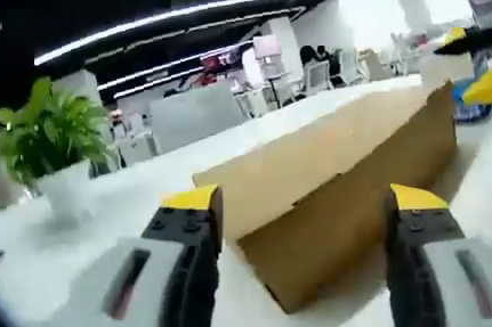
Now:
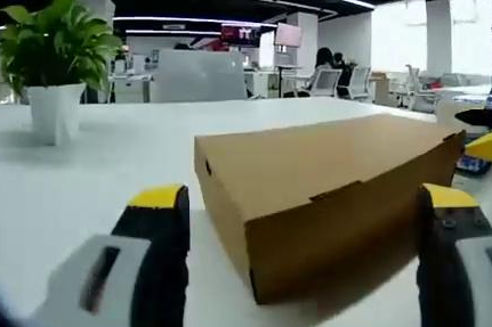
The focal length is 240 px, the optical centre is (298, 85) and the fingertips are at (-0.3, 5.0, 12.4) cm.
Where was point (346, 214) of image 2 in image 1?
[337, 209]
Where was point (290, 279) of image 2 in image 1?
[305, 285]
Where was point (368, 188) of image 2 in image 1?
[351, 177]
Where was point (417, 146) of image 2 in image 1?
[397, 119]
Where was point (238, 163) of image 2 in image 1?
[237, 187]
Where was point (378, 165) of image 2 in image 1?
[360, 151]
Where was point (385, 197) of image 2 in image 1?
[373, 183]
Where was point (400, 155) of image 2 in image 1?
[378, 134]
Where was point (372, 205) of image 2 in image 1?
[361, 194]
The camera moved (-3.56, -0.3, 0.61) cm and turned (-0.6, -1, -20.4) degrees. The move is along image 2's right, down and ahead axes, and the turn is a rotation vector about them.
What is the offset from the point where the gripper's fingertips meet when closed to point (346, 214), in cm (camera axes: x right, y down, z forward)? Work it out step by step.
Match in image 1: (337, 209)
Lens distortion: too large to triangulate
Depth by eye: about 14.6 cm
Right of the camera: about 3.4 cm
Down from the camera: about 8.9 cm
Offset = (right, down, depth) - fingertips = (3.4, 8.9, 14.6) - (-0.3, 5.0, 12.4) = (3.7, 3.9, 2.2) cm
Is that point where the fingertips would close? no
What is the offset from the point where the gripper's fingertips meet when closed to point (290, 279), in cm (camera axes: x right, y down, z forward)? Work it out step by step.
Match in image 1: (305, 285)
Lens distortion: too large to triangulate
Depth by eye: about 13.0 cm
Right of the camera: about -0.5 cm
Down from the camera: about 14.0 cm
Offset = (right, down, depth) - fingertips = (-0.5, 14.0, 13.0) - (-0.3, 5.0, 12.4) = (-0.2, 9.0, 0.6) cm
Is that point where the fingertips would close? no
